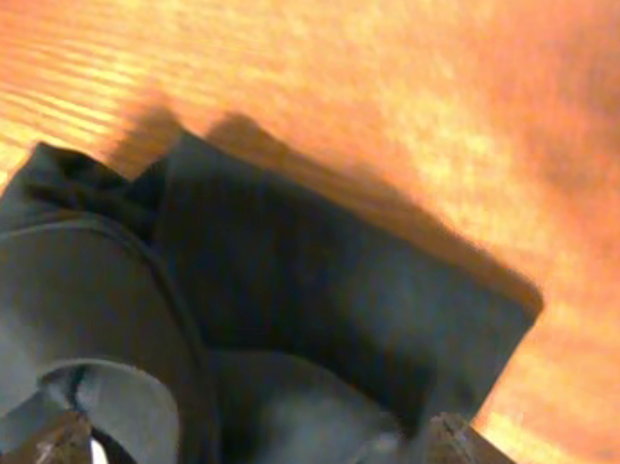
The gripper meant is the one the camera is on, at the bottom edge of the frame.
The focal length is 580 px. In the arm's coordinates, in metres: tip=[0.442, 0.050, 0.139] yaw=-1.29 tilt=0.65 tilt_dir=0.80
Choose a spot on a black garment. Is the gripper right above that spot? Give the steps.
Black garment: pixel (355, 339)
Going straight down, the gripper lands at: (383, 379)
Gap right in the image ≈ -0.010 m
Gap up in the image ≈ 0.014 m
Image right, in the arm's axes = (cos(yaw), sin(yaw)) = (cos(-1.29), sin(-1.29)) = (0.277, -0.961)
Image up, in the arm's axes = (-sin(yaw), cos(yaw)) = (0.961, 0.277)
Move = gap right × image right + gap up × image up = -0.010 × (0.277, -0.961) + 0.014 × (0.961, 0.277) = (0.011, 0.013) m
New position = tip + move = (0.442, 0.050) + (0.011, 0.013) = (0.453, 0.063) m
Distance to move = √(0.011² + 0.013²) = 0.017 m
Lined up (within 0.02 m)? 0.017 < 0.02, so yes
